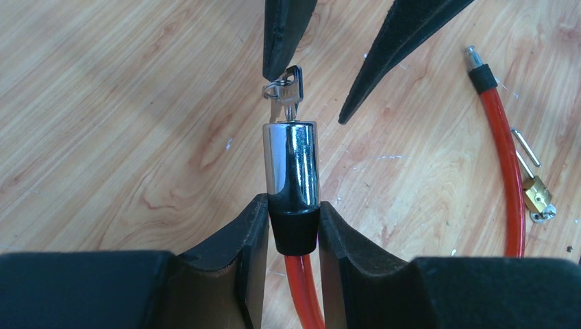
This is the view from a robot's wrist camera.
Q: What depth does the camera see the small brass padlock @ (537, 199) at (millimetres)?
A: about 292 millimeters
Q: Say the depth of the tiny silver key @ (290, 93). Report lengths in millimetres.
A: about 138 millimeters
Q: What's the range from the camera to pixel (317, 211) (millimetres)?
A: about 133 millimeters
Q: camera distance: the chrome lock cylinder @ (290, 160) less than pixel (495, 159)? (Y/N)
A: Y
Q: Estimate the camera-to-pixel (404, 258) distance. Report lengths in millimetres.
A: about 251 millimeters
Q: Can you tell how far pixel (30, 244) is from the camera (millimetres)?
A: about 183 millimeters
